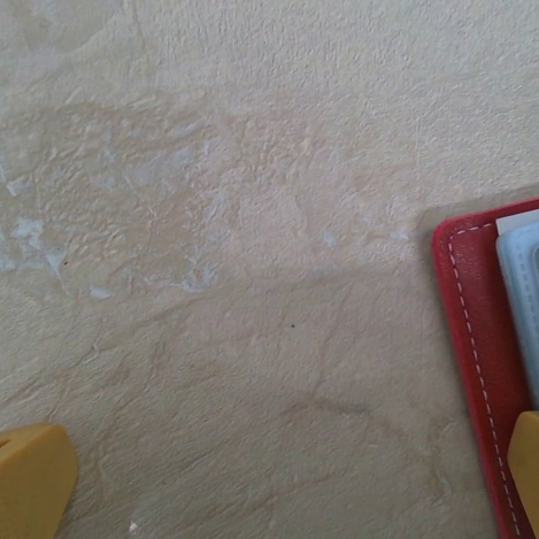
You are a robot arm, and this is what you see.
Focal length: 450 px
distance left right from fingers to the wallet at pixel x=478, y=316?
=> right: 4.1 centimetres
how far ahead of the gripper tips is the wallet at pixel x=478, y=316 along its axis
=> 1.3 centimetres
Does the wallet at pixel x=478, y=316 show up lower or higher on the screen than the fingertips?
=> higher
